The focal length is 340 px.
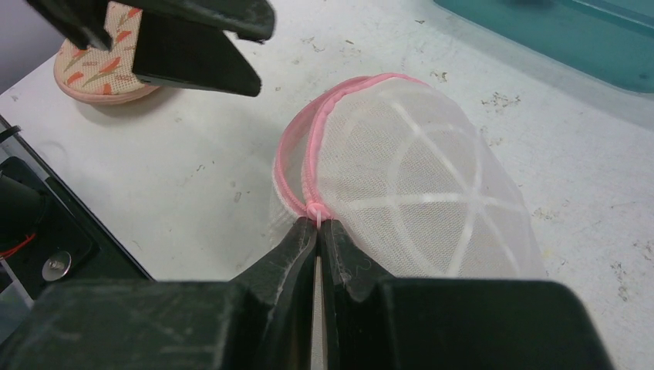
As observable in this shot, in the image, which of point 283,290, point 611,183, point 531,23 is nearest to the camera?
point 283,290

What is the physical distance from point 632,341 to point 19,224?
539 mm

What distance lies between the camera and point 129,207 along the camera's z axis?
356 mm

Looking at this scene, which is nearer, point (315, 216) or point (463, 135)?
point (315, 216)

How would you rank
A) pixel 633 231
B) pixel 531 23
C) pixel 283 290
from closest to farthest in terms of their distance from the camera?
pixel 283 290 < pixel 633 231 < pixel 531 23

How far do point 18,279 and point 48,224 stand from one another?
57 mm

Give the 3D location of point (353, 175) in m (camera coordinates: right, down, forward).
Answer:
(0.013, -0.004, 0.155)

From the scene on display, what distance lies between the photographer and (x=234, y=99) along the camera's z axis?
1.328 feet

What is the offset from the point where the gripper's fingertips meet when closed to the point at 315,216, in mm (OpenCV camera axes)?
(-1, -5, -9)

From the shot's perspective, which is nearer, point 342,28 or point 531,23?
point 531,23

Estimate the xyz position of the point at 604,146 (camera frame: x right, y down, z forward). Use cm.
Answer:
(25.7, -3.5, 30.4)

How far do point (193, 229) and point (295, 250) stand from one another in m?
0.260

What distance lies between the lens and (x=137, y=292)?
0.108 ft

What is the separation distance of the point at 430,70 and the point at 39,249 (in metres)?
0.458

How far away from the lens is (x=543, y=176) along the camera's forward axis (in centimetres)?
29.9

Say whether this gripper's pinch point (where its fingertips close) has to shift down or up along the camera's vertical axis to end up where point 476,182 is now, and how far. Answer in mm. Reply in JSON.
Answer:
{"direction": "up", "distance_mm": 19}

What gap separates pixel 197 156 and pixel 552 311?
381 millimetres

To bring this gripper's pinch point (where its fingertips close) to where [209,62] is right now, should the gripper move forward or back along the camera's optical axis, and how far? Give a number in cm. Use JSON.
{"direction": "forward", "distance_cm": 5.9}

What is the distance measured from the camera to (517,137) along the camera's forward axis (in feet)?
1.055

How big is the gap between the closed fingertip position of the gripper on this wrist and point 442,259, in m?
0.059

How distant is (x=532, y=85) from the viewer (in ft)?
1.139

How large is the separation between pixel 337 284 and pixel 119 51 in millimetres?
459

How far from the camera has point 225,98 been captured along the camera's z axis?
40.8cm

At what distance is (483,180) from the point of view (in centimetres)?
17.8

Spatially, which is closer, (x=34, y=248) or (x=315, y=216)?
(x=315, y=216)

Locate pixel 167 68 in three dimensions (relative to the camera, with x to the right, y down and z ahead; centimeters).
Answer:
(-9.5, -7.0, 20.2)

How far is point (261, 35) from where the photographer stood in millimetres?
132
